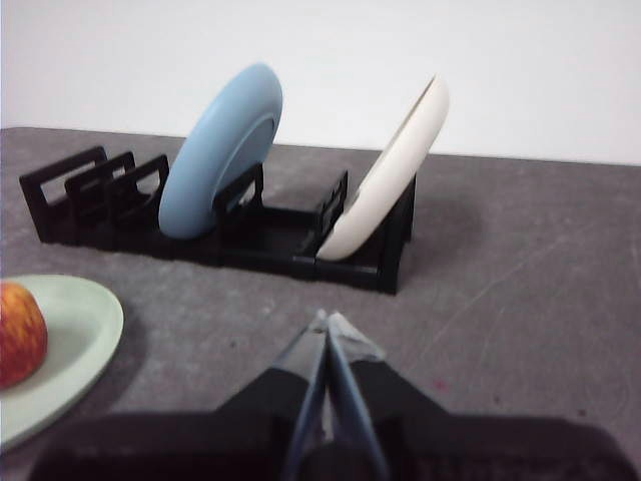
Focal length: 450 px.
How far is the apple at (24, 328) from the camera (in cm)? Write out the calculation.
Actual size ≈ 6.4 cm
Edges: (24, 288), (24, 380)
Apparent size = 380 − 288 = 92 px
Distance = focal length × actual size / apparent size = 450 × 6.4 / 92 = 31.3 cm
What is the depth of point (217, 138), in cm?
37.2
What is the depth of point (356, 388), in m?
0.089
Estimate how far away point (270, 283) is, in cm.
43.6
